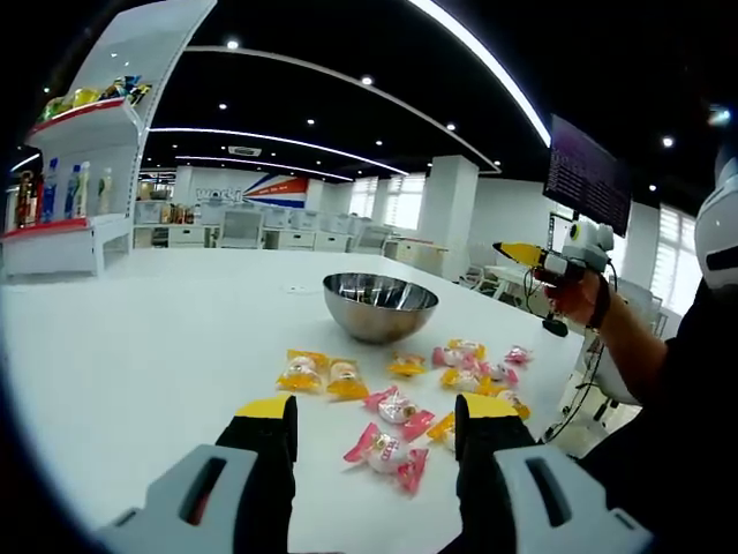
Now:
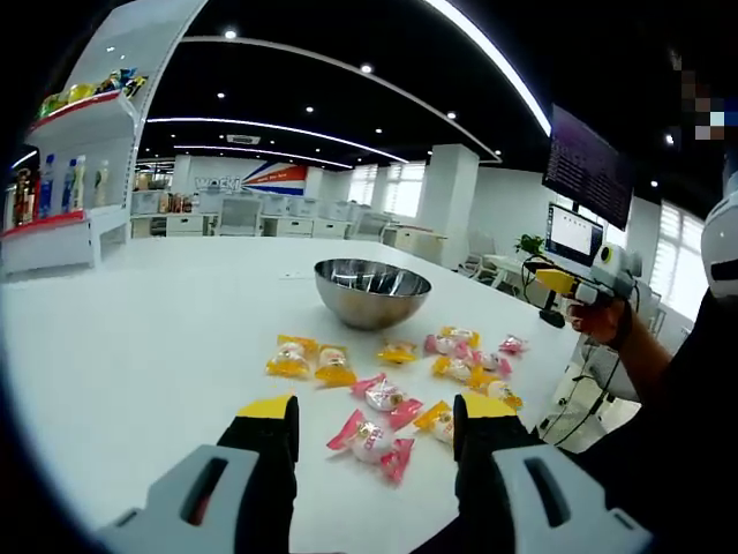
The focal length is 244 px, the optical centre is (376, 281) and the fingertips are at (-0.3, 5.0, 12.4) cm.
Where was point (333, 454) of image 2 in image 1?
[350, 466]
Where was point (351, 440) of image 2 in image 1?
[367, 452]
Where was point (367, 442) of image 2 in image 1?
[383, 454]
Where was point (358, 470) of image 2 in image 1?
[375, 481]
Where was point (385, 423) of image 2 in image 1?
[399, 435]
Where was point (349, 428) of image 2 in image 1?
[365, 441]
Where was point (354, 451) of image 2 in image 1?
[371, 463]
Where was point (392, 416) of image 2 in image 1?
[406, 427]
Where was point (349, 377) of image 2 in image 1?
[362, 391]
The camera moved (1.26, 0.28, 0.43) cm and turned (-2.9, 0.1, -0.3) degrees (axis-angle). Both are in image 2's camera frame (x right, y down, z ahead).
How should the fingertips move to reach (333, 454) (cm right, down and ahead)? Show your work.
In image 1: (350, 466)
Lens distortion: too large to triangulate
Depth by eye ≈ 17.0 cm
Right of the camera ≈ -3.7 cm
Down from the camera ≈ 15.0 cm
From the fingertips = (right, down, depth) - fingertips = (-3.7, 15.0, 17.0) - (-0.3, 5.0, 12.4) = (-3.4, 10.0, 4.6) cm
If I closed now, would that point be between the fingertips? no
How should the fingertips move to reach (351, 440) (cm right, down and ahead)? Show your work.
In image 1: (367, 452)
Lens distortion: too large to triangulate
Depth by eye ≈ 17.2 cm
Right of the camera ≈ -2.1 cm
Down from the camera ≈ 13.3 cm
From the fingertips = (right, down, depth) - fingertips = (-2.1, 13.3, 17.2) - (-0.3, 5.0, 12.4) = (-1.8, 8.3, 4.8) cm
If I closed now, would that point be between the fingertips? no
